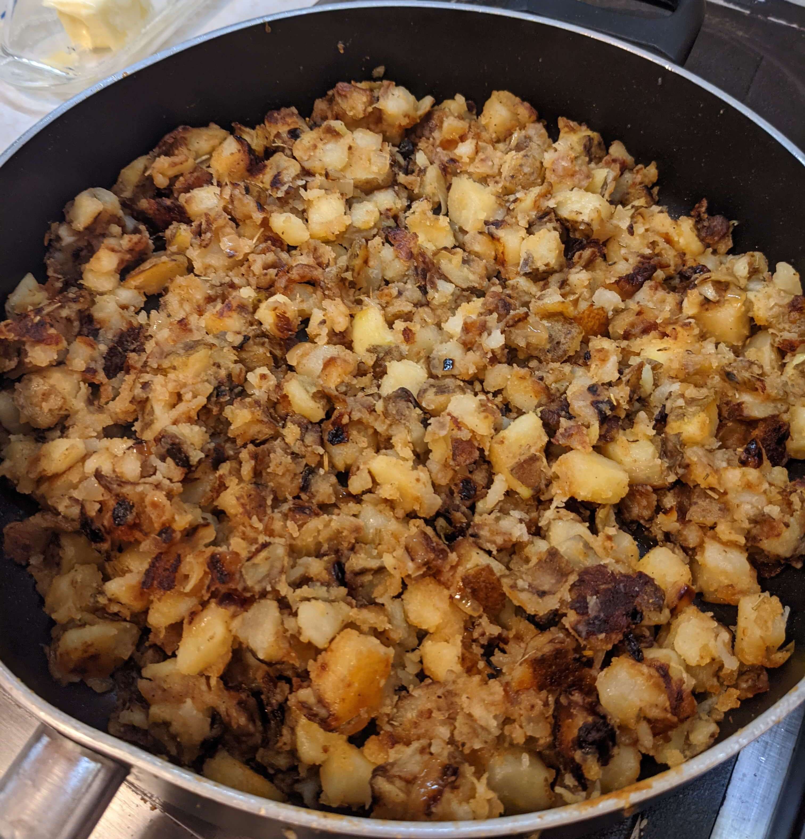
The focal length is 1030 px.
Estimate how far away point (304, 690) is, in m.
0.33
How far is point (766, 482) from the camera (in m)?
0.37
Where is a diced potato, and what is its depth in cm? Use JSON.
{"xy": [351, 677], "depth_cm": 32.2}
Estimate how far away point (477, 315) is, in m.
0.41
